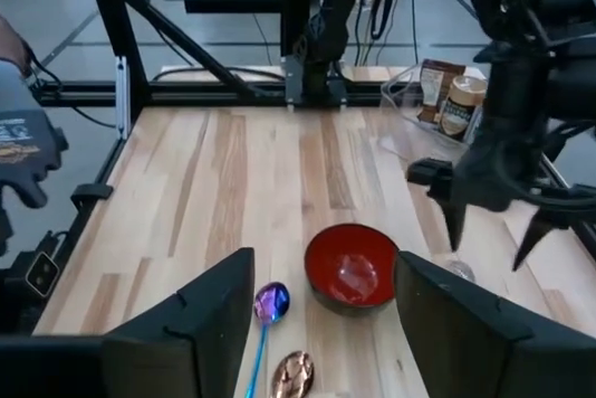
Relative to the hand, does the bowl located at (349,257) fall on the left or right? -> Right.
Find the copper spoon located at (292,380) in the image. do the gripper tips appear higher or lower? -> Higher.
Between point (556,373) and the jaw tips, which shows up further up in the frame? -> The jaw tips.
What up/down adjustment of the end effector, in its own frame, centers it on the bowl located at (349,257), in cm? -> Down: 16.7 centimeters.
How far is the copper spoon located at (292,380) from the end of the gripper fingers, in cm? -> 30.4 centimeters.
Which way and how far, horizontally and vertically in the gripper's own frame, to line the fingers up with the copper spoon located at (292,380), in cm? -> Left: 1.0 centimeters / down: 24.1 centimeters.
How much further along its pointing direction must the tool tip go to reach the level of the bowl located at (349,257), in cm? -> 30.4 centimeters.
